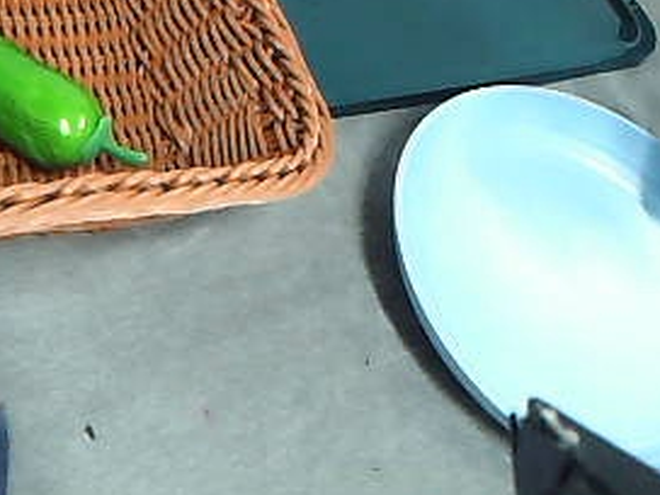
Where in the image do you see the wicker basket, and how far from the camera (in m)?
(241,42), 0.412 m

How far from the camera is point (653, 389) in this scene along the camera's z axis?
0.479m

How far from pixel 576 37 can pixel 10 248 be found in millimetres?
338

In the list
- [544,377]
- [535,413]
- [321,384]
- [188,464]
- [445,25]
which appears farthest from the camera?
[445,25]

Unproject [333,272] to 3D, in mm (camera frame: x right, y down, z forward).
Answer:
(1, 10, 437)

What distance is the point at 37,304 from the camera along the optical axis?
1.223ft

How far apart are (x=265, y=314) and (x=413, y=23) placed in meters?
0.194

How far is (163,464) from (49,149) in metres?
0.113

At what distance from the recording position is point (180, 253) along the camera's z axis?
1.344ft

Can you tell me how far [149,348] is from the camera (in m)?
0.383

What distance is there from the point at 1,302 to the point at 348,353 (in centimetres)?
13.1

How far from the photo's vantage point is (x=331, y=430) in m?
0.399

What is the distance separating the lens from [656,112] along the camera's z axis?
0.589 m

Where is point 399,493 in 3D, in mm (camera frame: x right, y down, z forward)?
(24, 88, 398)

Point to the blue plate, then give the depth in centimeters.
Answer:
[615, 340], 48.4 centimeters

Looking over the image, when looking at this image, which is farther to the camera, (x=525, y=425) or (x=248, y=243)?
(x=248, y=243)

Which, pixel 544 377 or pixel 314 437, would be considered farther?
pixel 544 377

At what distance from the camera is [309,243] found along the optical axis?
0.439 metres

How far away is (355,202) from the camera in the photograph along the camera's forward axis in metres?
0.461
